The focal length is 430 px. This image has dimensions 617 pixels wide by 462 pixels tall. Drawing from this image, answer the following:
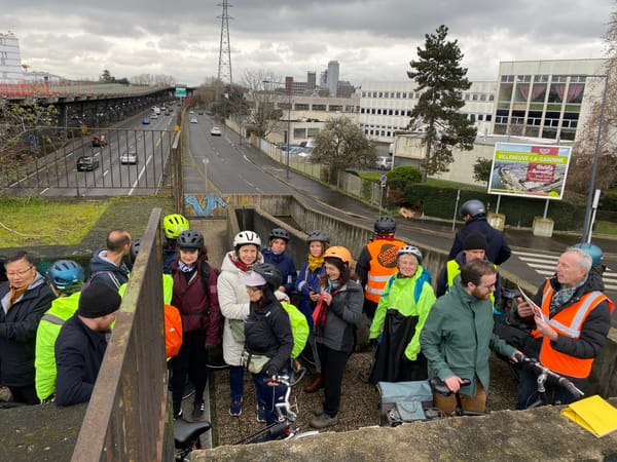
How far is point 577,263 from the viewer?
10.5 feet

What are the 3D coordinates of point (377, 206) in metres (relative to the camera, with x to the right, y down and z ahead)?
(5.39, -1.88, 33.31)

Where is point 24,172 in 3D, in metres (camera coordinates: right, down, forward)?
(-6.08, -1.24, 9.17)

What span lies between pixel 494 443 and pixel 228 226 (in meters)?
11.7

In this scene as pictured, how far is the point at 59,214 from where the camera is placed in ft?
25.0

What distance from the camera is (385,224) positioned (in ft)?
16.5

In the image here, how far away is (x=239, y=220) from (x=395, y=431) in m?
12.0

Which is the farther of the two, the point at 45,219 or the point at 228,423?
the point at 45,219

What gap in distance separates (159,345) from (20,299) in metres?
1.84

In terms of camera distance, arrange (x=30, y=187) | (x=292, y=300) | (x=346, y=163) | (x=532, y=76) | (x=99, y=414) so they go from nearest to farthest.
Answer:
(x=99, y=414)
(x=292, y=300)
(x=30, y=187)
(x=346, y=163)
(x=532, y=76)

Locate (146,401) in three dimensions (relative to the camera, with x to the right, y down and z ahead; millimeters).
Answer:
(-634, 671, 1681)

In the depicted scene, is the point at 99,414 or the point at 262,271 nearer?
the point at 99,414

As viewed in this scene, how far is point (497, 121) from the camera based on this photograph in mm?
59219

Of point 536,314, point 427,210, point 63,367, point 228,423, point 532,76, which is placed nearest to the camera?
point 63,367

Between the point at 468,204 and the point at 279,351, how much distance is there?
10.4 feet

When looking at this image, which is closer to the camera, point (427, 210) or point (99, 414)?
point (99, 414)

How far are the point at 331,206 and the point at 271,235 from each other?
2664 cm

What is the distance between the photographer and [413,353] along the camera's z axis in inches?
152

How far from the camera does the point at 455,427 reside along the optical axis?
7.36 feet

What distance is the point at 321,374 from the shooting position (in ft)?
15.0

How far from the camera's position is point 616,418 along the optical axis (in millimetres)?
2266

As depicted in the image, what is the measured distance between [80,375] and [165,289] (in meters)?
1.12

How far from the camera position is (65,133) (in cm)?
892
